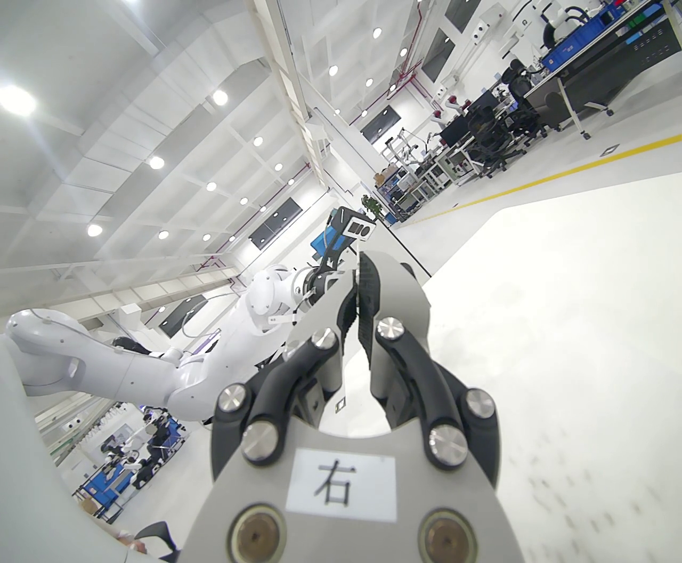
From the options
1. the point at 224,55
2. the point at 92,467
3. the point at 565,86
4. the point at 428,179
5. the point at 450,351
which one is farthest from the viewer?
the point at 428,179

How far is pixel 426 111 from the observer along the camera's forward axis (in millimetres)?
5957

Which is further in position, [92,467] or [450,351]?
[92,467]

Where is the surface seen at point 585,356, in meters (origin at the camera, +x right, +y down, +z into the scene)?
(0.219, 0.082, 0.225)

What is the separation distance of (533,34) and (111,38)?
4.258 meters

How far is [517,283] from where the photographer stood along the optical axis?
0.389 metres

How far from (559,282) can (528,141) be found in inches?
179.54

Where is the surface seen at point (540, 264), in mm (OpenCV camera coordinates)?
(290, -5, 380)

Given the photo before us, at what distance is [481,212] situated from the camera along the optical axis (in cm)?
300.8

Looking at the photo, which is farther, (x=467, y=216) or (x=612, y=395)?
(x=467, y=216)

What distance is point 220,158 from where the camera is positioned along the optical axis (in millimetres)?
4194

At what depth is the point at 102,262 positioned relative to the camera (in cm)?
377.0

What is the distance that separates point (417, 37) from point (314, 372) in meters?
7.275

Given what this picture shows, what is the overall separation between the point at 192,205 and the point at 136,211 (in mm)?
1009

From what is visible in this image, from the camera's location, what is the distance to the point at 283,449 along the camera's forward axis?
57mm

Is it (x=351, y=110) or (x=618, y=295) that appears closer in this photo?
(x=618, y=295)

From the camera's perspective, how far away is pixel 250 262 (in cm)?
603.0

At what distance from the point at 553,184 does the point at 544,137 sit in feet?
6.356

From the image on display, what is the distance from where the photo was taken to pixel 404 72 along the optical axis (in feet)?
19.244

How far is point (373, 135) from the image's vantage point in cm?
615.4

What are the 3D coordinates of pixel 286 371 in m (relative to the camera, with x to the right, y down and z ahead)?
(-0.018, 0.031, 0.074)

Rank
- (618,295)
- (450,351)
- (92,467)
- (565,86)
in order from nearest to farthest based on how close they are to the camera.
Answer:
(618,295) → (450,351) → (565,86) → (92,467)

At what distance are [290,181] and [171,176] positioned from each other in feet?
9.521
